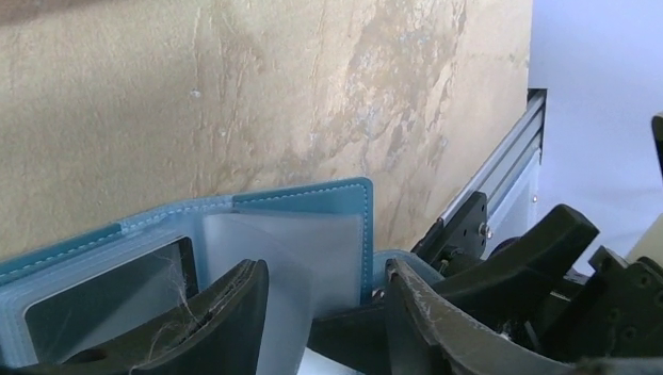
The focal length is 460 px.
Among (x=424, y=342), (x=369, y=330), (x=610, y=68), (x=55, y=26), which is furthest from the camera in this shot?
(x=610, y=68)

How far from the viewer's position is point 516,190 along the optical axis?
20.37 inches

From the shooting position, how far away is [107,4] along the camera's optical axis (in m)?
0.137

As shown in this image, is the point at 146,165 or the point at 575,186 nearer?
the point at 146,165

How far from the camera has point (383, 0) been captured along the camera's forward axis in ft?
0.814

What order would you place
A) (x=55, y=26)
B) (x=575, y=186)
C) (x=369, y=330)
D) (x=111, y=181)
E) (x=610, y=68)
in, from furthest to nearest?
(x=575, y=186), (x=610, y=68), (x=369, y=330), (x=111, y=181), (x=55, y=26)

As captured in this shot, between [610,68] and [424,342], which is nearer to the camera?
[424,342]

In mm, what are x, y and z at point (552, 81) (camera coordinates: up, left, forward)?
(118, -246, 499)

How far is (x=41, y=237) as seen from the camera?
13.6 cm

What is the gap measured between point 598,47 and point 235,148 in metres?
0.427

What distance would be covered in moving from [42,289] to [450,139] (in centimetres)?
29.5

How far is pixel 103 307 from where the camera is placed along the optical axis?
0.147 meters

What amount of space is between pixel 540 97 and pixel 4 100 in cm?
52.3

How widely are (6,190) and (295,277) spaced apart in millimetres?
94

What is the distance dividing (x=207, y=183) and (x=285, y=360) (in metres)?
0.074

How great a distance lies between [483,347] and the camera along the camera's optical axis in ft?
0.247

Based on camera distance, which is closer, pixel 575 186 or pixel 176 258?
pixel 176 258

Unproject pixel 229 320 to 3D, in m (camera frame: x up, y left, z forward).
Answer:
(-0.028, 0.022, 0.098)

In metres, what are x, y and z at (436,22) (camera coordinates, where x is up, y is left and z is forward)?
(0.109, -0.070, 0.301)

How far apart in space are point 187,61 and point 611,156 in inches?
19.74

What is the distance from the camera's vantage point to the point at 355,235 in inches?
6.93

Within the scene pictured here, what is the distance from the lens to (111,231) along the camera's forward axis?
15.0 centimetres

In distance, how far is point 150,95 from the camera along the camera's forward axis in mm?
154
